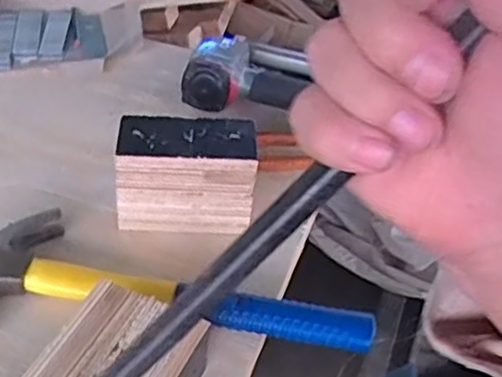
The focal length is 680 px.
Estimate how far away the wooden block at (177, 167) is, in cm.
61.4
